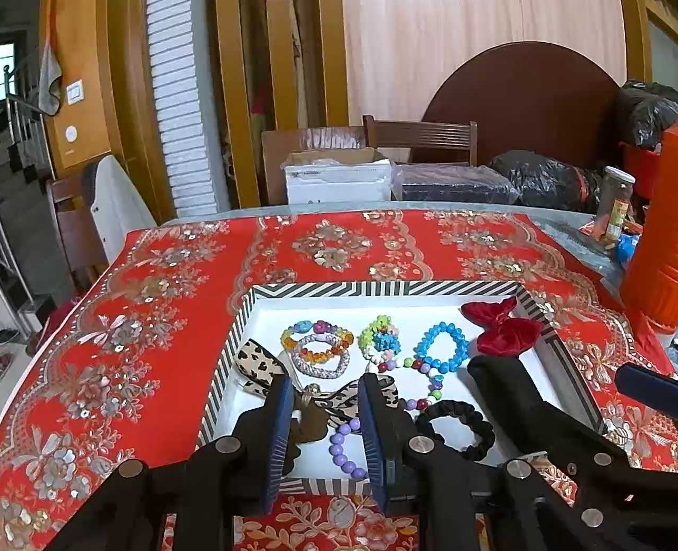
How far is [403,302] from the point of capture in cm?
37.4

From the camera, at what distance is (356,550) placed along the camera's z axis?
0.520 feet

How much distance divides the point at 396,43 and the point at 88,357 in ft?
4.233

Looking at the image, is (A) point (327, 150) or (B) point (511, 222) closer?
(B) point (511, 222)

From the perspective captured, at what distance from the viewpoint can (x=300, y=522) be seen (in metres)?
0.177

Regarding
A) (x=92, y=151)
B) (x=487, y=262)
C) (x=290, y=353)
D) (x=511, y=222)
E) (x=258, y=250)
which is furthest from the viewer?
(x=92, y=151)

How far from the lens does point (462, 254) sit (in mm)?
496

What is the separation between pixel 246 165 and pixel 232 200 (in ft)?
0.897

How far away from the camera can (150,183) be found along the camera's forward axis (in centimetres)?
106.0

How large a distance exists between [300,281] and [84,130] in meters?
1.145

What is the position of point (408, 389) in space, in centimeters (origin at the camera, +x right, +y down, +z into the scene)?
(6.4, 10.3, 27.8)

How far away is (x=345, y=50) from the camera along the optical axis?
90.1 centimetres

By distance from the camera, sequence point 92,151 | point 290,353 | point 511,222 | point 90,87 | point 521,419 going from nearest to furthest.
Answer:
1. point 521,419
2. point 290,353
3. point 511,222
4. point 90,87
5. point 92,151

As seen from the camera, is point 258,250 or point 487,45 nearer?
point 258,250

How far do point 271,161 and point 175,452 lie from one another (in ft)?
3.295

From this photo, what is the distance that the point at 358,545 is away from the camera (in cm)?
16.2

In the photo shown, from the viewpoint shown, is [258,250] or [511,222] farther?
[511,222]

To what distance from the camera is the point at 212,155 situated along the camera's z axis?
1126 mm

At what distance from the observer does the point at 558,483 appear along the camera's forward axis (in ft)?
0.585

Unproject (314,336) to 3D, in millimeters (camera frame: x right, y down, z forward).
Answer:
(-25, 64, 335)

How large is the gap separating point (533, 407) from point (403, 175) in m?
0.644

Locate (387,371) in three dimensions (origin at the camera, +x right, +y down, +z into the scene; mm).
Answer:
(47, 91, 298)

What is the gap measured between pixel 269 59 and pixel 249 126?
258 millimetres
